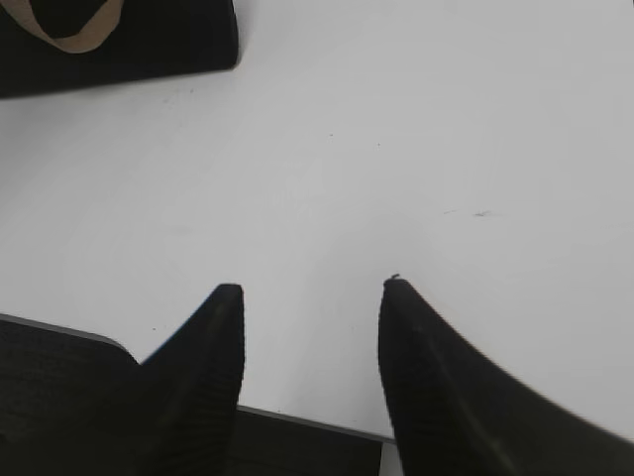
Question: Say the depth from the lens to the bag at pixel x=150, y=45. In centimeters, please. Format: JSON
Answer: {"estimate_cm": 43.9}

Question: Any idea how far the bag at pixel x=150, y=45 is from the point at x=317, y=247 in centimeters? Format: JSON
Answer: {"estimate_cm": 24.2}

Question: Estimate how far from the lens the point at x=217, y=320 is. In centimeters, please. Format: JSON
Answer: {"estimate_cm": 9.6}

